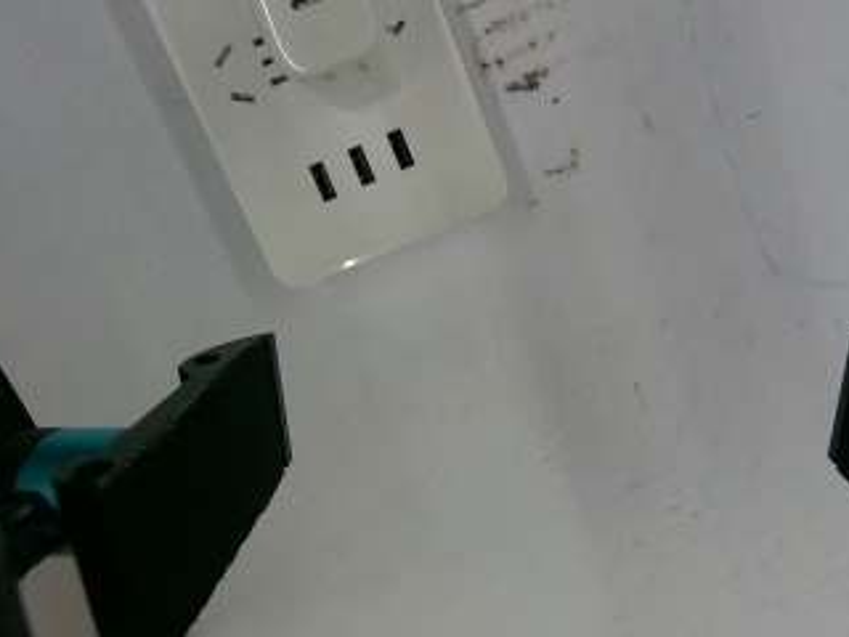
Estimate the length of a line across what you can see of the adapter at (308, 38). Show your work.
Real size ≈ 3.3 cm
Endpoints: (269, 38), (375, 38)
Apparent size = 375 − 269 = 106 px
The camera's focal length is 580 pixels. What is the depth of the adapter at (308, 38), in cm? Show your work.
Distance from the camera = focal length × real size ÷ apparent size = 580 × 3.3 ÷ 106 = 18.1 cm
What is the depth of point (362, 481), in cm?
24.2
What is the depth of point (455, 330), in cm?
22.9
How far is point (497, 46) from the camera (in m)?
0.208
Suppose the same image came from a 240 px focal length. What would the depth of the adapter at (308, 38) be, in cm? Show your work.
Distance from the camera = focal length × real size ÷ apparent size = 240 × 3.3 ÷ 106 = 7.5 cm
